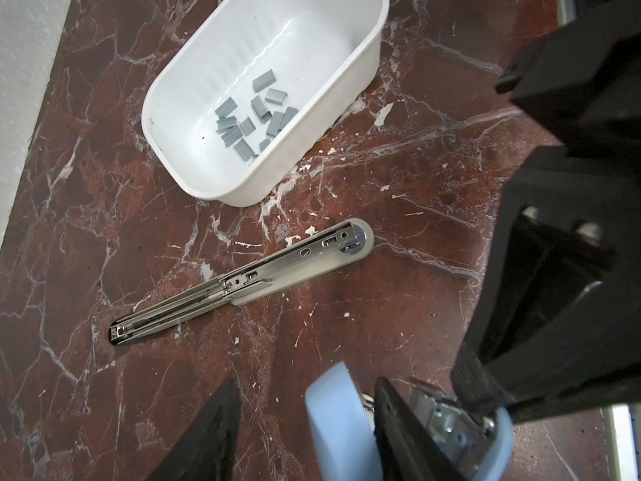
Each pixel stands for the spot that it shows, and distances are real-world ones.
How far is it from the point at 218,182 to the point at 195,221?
0.166ft

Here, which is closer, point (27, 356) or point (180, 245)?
point (180, 245)

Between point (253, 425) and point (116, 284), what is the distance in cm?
22.7

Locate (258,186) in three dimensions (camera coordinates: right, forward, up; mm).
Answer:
(-60, 253, 48)

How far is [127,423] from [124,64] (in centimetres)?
45.6

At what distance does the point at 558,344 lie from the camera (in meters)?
0.07

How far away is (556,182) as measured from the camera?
0.281ft

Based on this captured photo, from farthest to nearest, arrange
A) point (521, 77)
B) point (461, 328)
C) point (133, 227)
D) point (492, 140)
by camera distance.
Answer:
1. point (133, 227)
2. point (492, 140)
3. point (461, 328)
4. point (521, 77)

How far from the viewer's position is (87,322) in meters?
0.32

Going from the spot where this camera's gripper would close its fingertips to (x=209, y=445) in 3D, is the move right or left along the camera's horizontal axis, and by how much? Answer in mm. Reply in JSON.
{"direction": "left", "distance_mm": 22}

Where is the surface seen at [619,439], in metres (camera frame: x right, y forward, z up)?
(0.200, 0.194, -0.125)

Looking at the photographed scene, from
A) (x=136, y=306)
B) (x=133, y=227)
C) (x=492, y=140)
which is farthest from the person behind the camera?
(x=133, y=227)

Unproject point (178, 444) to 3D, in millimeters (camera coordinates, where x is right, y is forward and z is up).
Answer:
(-35, 64, -46)

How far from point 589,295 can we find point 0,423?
0.57 m

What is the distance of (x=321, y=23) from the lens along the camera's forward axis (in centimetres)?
30.7

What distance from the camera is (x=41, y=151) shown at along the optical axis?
40.0 cm

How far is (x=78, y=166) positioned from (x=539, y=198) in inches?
20.37

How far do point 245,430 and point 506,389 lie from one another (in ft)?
0.79

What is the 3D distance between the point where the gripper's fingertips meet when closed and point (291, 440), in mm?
186

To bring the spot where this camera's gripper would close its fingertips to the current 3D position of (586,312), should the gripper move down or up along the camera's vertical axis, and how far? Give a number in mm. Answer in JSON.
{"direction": "up", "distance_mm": 34}

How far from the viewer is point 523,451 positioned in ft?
0.67

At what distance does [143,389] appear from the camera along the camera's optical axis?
0.922ft

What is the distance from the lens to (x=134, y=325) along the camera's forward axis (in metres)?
0.27

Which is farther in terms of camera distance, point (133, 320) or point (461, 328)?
point (133, 320)

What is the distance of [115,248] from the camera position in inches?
12.90

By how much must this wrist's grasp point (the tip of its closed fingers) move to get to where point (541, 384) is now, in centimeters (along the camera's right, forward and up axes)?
(6.7, -1.6, 1.3)

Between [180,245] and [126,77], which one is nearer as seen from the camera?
[180,245]
